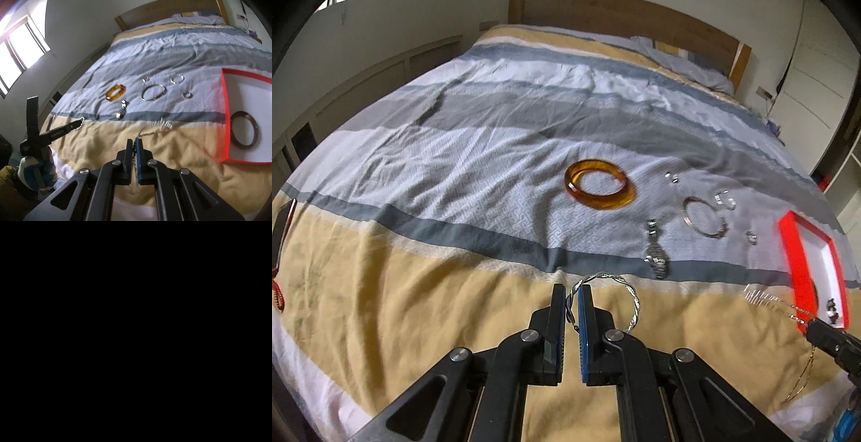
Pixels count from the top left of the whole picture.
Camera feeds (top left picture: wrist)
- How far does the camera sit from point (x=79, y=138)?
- 29.7cm
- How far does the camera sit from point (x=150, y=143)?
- 18.5cm
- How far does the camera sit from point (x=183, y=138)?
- 16.4cm
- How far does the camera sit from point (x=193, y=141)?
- 15.2cm
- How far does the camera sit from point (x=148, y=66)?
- 38.1cm
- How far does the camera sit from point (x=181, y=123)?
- 18.5cm
